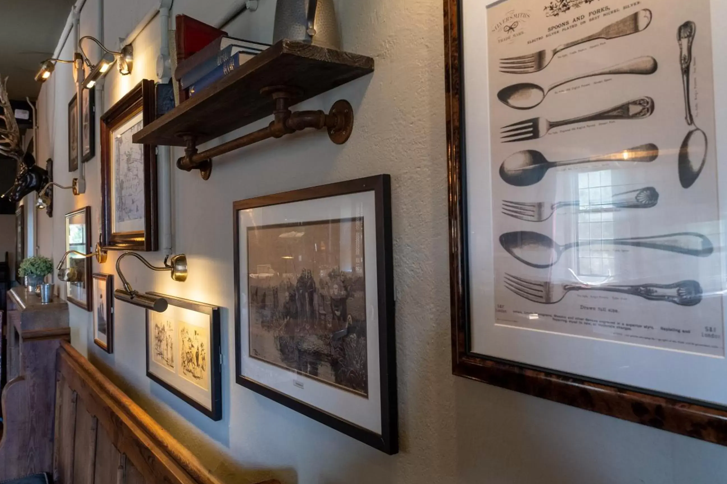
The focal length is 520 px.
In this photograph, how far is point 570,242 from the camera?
63cm

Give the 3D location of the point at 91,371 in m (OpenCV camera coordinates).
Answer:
(-1.16, 0.55, 2.19)

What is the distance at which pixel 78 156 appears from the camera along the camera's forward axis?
9.57ft

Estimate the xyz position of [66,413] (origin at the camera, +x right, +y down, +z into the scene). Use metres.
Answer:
(-1.48, 0.85, 2.57)

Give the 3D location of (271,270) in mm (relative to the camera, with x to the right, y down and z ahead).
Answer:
(-207, 64, 1165)

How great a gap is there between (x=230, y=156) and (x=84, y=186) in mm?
1904

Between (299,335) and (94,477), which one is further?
(94,477)

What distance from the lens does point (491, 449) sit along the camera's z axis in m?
0.74

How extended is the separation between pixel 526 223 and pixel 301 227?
0.52 meters

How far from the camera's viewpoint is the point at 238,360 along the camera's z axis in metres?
1.29

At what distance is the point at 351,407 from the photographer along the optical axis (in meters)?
0.95

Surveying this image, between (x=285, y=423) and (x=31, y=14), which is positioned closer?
(x=285, y=423)

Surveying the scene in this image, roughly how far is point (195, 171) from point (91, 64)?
52.2 inches

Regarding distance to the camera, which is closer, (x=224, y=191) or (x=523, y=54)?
(x=523, y=54)

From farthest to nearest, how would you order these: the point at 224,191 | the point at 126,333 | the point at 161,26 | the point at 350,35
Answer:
the point at 126,333 > the point at 161,26 > the point at 224,191 > the point at 350,35

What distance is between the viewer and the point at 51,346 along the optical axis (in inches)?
115

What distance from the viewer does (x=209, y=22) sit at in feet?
4.74

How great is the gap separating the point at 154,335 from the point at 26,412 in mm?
1595

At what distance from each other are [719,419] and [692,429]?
0.03m

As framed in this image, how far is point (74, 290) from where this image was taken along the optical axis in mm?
3041

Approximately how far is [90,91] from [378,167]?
7.75ft

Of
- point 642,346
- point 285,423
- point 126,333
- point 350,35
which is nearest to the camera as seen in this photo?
point 642,346

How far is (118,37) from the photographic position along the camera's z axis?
7.44 feet
